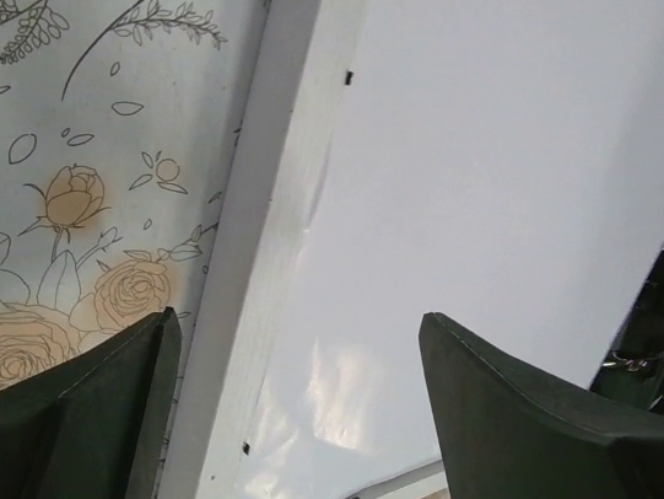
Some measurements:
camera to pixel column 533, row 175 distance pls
307 mm
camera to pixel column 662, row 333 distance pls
469 mm
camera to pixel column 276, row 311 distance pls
186 mm
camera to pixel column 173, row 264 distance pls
181 mm
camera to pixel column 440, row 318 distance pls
137 mm
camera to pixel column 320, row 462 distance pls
282 mm
